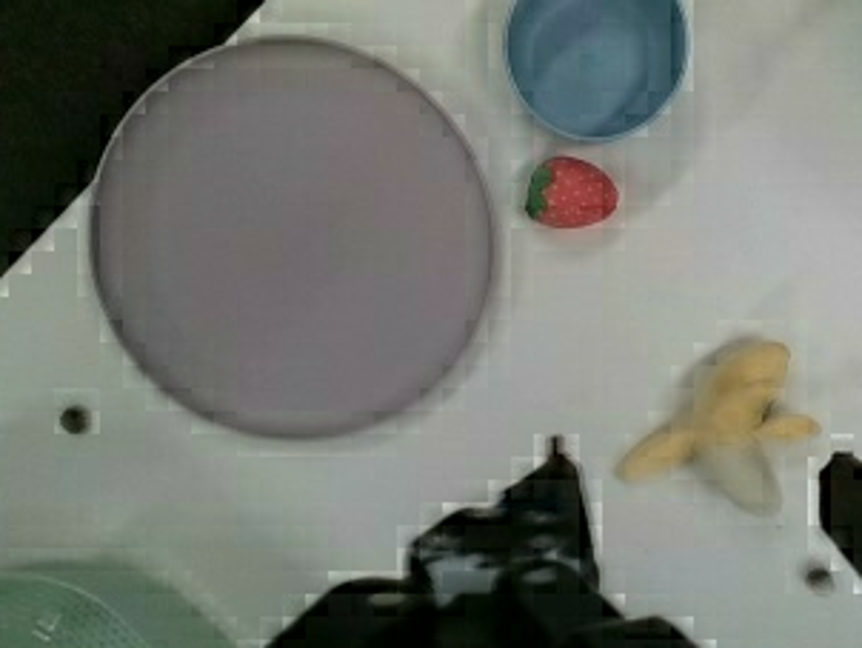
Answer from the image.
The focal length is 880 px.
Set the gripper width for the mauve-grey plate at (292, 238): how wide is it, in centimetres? 25.0
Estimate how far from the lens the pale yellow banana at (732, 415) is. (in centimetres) 57.6
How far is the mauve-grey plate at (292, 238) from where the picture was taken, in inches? 22.4
